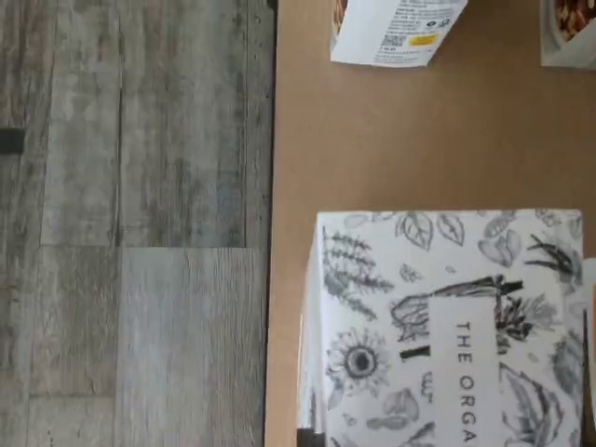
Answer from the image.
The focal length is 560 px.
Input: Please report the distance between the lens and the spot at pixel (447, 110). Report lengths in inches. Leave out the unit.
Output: 13.1
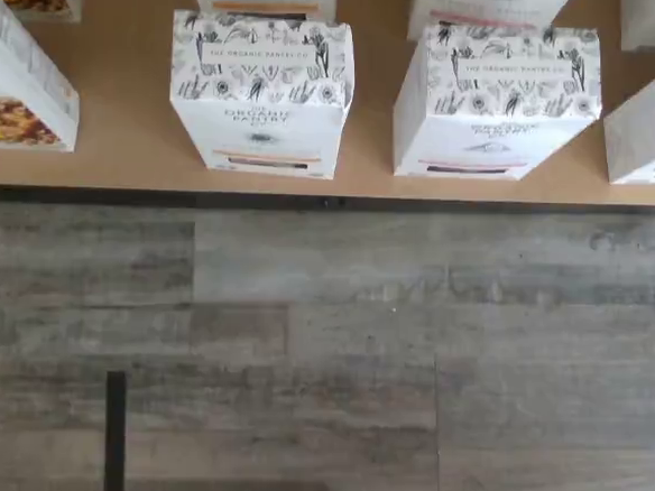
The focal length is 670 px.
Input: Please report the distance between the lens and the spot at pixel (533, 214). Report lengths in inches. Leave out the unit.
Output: 28.1
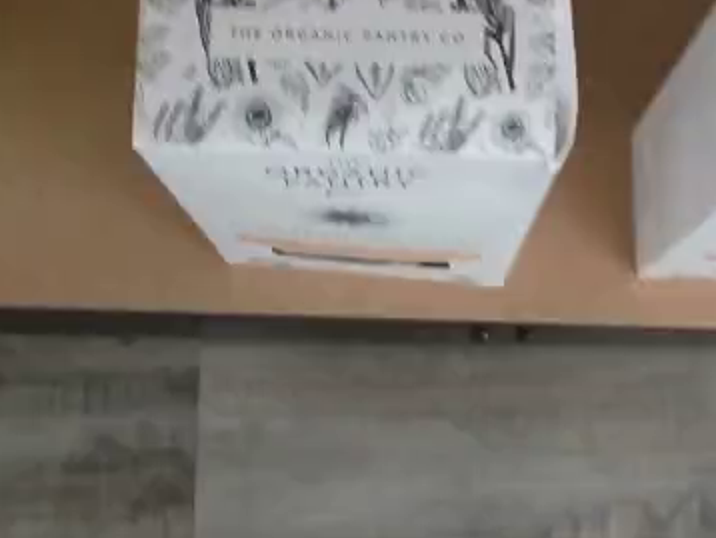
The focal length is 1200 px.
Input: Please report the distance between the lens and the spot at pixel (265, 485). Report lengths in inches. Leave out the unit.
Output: 22.5
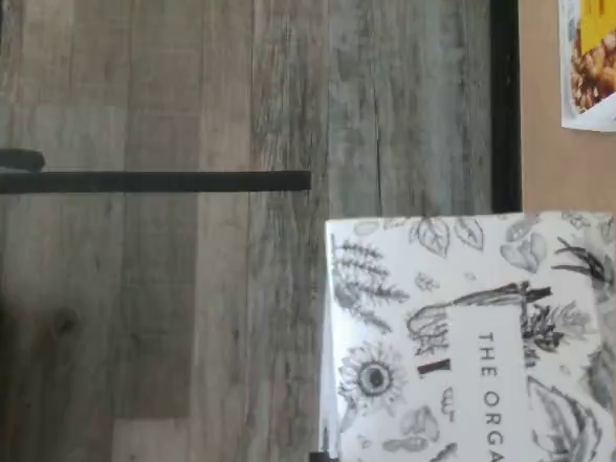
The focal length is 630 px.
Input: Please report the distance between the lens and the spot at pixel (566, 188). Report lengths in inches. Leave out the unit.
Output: 20.2
